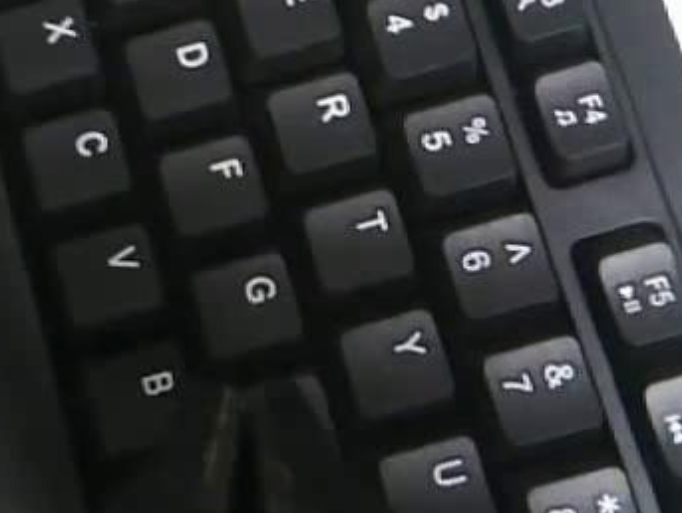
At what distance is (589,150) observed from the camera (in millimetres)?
153

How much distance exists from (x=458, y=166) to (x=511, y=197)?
0.01 meters

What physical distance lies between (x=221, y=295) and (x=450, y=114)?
0.147 ft

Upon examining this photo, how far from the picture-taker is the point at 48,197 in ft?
0.48

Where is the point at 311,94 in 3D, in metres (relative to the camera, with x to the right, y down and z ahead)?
(-0.005, -0.025, 0.152)

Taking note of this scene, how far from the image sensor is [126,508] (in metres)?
0.08

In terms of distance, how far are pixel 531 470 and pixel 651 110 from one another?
58mm

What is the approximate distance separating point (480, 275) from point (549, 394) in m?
0.02

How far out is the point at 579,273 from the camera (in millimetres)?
154

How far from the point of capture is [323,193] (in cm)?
15.2

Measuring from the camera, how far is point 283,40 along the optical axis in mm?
152

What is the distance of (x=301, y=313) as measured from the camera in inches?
5.85

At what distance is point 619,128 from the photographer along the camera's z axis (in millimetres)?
154

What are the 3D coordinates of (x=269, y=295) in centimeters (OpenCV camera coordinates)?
(-1.1, 0.6, 14.8)

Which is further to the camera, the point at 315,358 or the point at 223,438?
the point at 315,358

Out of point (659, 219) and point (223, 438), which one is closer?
point (223, 438)

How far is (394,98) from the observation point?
15.5 cm

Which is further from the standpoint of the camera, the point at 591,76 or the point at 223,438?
the point at 591,76

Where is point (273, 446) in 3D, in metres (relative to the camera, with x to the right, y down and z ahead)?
(-0.007, 0.019, 0.097)

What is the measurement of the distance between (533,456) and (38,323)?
0.08m
